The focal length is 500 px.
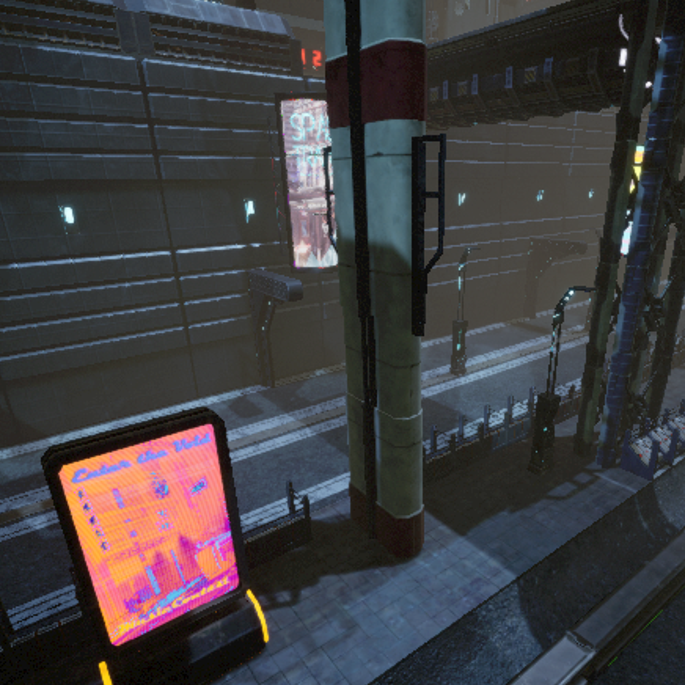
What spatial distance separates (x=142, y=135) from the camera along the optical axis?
18.3 m

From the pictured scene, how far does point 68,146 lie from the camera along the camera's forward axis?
1727cm

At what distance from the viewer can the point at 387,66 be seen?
838cm

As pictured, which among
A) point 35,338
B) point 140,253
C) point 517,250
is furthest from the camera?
point 517,250

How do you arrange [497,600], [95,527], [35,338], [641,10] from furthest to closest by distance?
1. [35,338]
2. [95,527]
3. [641,10]
4. [497,600]

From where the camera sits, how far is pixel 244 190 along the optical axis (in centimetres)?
2063

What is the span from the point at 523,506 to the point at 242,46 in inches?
739

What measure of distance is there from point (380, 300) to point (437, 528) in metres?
6.24

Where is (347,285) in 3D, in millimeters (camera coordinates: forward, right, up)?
(10692, 168, 1161)

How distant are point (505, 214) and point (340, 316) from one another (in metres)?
12.2

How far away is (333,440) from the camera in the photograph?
17110 millimetres

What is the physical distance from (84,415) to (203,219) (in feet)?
27.6

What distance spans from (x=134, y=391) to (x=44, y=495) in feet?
18.2

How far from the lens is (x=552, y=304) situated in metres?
33.2

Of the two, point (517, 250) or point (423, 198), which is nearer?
point (423, 198)

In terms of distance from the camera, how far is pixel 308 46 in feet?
110

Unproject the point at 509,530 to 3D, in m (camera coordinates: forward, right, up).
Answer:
(11.91, 4.23, -4.74)

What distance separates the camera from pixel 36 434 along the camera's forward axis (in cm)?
1859

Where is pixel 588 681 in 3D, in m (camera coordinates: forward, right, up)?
(8.96, 4.88, -6.73)

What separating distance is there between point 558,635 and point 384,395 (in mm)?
6462

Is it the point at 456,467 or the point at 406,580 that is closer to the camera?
the point at 406,580

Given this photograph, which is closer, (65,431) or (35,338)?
(35,338)

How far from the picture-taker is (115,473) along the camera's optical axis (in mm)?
16016
